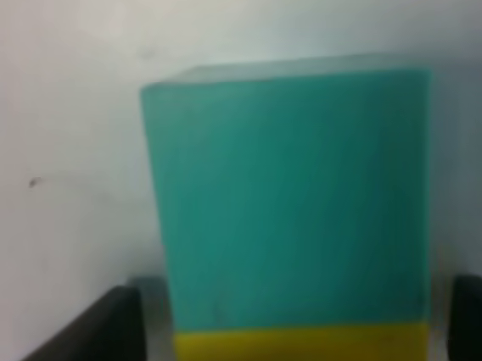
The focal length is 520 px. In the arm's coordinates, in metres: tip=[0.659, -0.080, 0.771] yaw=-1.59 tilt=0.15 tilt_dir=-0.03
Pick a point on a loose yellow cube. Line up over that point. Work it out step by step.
Loose yellow cube: pixel (300, 355)
Going straight down, the gripper lands at: (284, 306)
Offset right in the image ≈ 0.002 m
Offset up in the image ≈ 0.002 m
Image right, in the arm's axes = (cos(yaw), sin(yaw)) = (cos(-1.59), sin(-1.59)) = (-0.019, -1.000)
Image up, in the arm's axes = (-sin(yaw), cos(yaw)) = (1.000, -0.019)
Move = offset right × image right + offset up × image up = 0.002 × (-0.019, -1.000) + 0.002 × (1.000, -0.019) = (0.002, -0.002) m
New position = tip + move = (0.659, -0.080) + (0.002, -0.002) = (0.661, -0.082) m
Length of the move = √(0.002² + (-0.002)²) = 0.003 m
Already lined up (within 0.02 m)? 0.003 < 0.02, so yes
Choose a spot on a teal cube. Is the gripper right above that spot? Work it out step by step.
Teal cube: pixel (294, 198)
Going straight down, the gripper lands at: (284, 306)
Offset right in the image ≈ -0.001 m
Offset up in the image ≈ 0.033 m
Image right, in the arm's axes = (cos(yaw), sin(yaw)) = (cos(-1.59), sin(-1.59)) = (-0.019, -1.000)
Image up, in the arm's axes = (-sin(yaw), cos(yaw)) = (1.000, -0.019)
Move = offset right × image right + offset up × image up = -0.001 × (-0.019, -1.000) + 0.033 × (1.000, -0.019) = (0.033, 0.000) m
New position = tip + move = (0.659, -0.080) + (0.033, 0.000) = (0.692, -0.080) m
Length of the move = √(0.033² + 0.000²) = 0.033 m
Lined up (within 0.02 m)? 0.033 ≥ 0.02, so no
